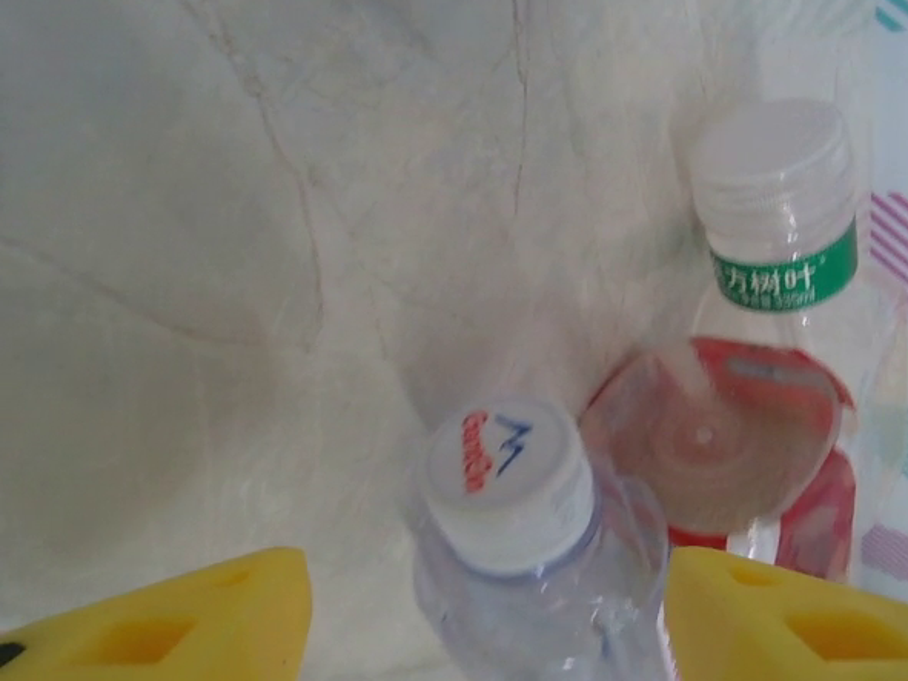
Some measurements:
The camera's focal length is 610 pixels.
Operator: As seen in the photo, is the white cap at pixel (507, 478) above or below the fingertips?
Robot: The white cap at pixel (507, 478) appears above the fingertips in the photo.
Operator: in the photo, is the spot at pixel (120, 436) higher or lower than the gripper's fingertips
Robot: The spot at pixel (120, 436) is higher in the photo.
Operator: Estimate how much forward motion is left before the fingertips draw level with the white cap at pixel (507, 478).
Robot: Roughly 1.9 cm ahead of the tips.
